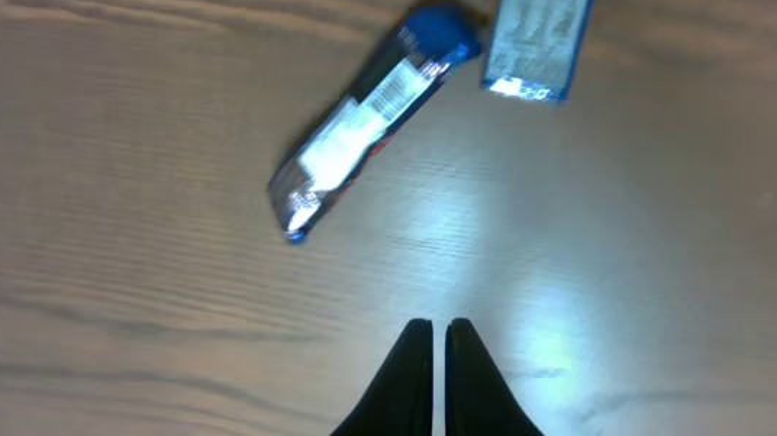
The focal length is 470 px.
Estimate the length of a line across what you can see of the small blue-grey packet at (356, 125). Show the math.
Real size ≈ 13.7 cm
Edge pixels: (275, 212), (464, 12)
Size in the image = √((464 − 275)² + (212 − 12)²) = 275 px
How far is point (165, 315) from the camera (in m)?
0.306
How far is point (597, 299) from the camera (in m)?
0.263
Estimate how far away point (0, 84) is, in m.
0.269
